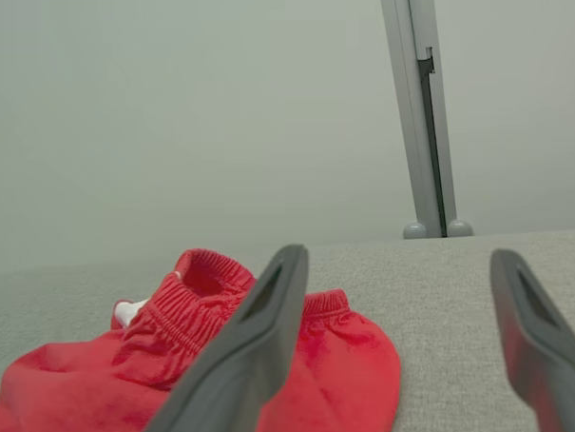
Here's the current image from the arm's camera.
Find which of the spot at pixel (x=357, y=93) and the spot at pixel (x=70, y=352) lies farther from the camera. spot at pixel (x=357, y=93)
What is the distance between the spot at pixel (x=441, y=131) and the spot at pixel (x=224, y=88), measured point to point, in m? Just the number. 0.328
How far does the spot at pixel (x=108, y=69) lie from the point of view of this shot, in m? Just the number. 0.801
Estimate the camera's range to the spot at pixel (x=463, y=68). Measure in m. Just the number. 0.585
Who is nearer to the camera, the spot at pixel (x=441, y=131) or the spot at pixel (x=224, y=88)? spot at pixel (x=441, y=131)
